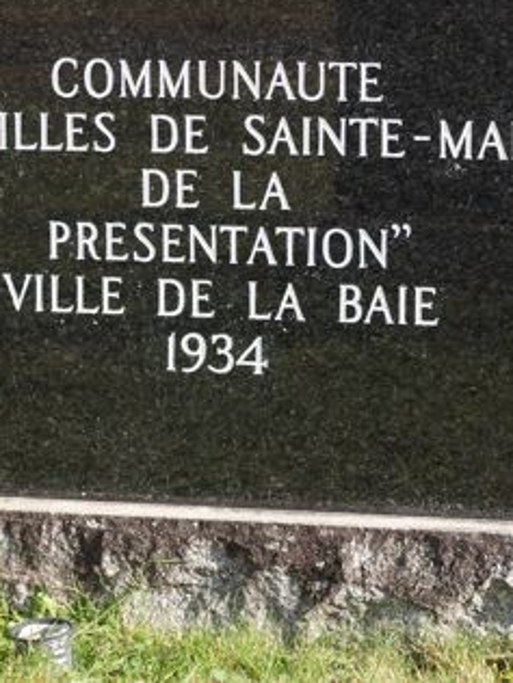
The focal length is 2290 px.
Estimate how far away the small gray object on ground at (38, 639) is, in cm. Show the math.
Endpoints: (10, 634), (73, 634)
Real span ≈ 11.4 cm
Span in the image = 73 - 10 = 63 px
Depth = focal length * real span / span in the image = 2290 * 11.4 / 63 = 414.4 cm
